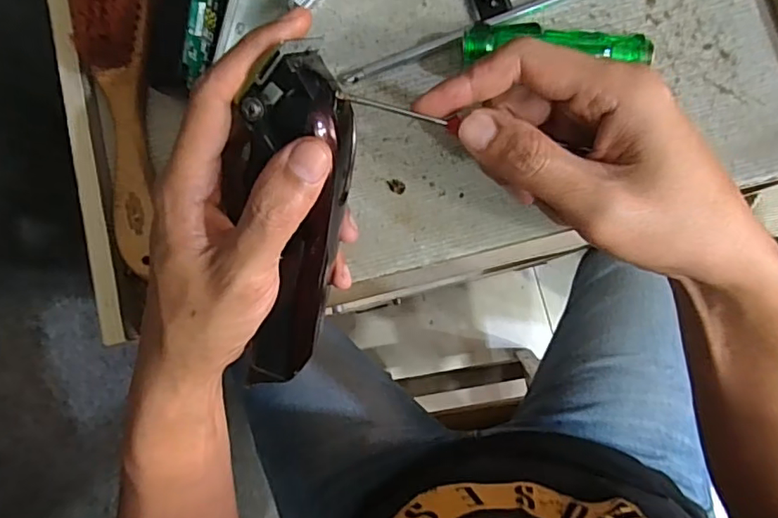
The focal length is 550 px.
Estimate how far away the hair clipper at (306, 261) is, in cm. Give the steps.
Edges: (289, 50), (289, 381)
Actual size ≈ 15.5 cm
Size in the image = 381 − 50 = 331 px
Distance = focal length × actual size / size in the image = 550 × 15.5 / 331 = 25.8 cm
